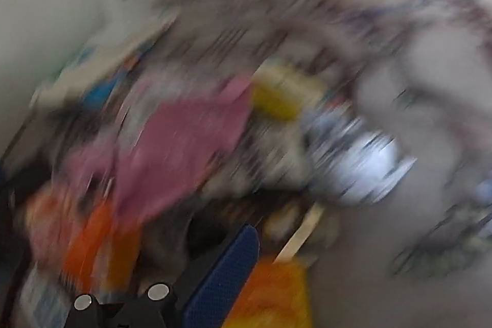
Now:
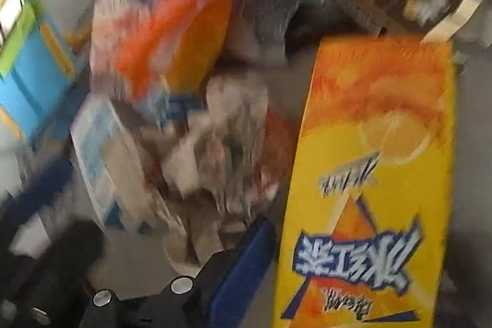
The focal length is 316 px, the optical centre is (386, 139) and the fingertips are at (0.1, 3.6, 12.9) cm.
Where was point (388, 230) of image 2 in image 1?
out of view
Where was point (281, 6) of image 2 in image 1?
[178, 221]
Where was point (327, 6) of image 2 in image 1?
[212, 218]
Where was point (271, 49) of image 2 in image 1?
[175, 257]
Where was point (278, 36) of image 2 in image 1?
[179, 247]
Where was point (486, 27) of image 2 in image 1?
[328, 230]
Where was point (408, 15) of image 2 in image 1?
[268, 234]
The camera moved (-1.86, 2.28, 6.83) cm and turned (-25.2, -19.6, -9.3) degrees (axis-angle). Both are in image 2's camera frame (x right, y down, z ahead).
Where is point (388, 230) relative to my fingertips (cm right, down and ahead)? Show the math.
Match in image 1: out of view, so can't triangulate
Estimated depth ≈ 9.9 cm
Right of the camera = (x − centre x) × depth / focal length = (388 − 386) × 9.9 / 316 = 0.1 cm
Down from the camera = (y − centre y) × depth / focal length = (230 − 139) × 9.9 / 316 = 2.9 cm
From the fingertips = (right, down, depth) − fingertips = (0.1, 2.9, 9.9) − (0.1, 3.6, 12.9) = (0.0, -0.7, -3.0) cm
Is that point where the fingertips would close? maybe
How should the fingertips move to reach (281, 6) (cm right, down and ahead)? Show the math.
Match in image 1: (178, 221)
Lens distortion: too large to triangulate
Estimated depth ≈ 16.4 cm
Right of the camera ≈ -6.1 cm
Down from the camera ≈ -7.7 cm
From the fingertips = (right, down, depth) − fingertips = (-6.1, -7.7, 16.4) − (0.1, 3.6, 12.9) = (-6.2, -11.3, 3.5) cm
Is that point where the fingertips would close? no
